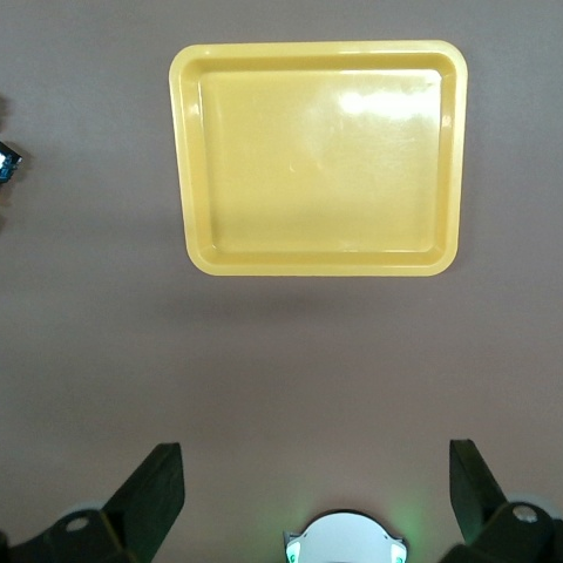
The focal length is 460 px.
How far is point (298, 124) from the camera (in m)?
0.540
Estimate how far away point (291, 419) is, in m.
0.649
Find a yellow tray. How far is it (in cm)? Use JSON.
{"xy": [321, 149], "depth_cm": 54.7}
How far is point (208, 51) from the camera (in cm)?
49.8
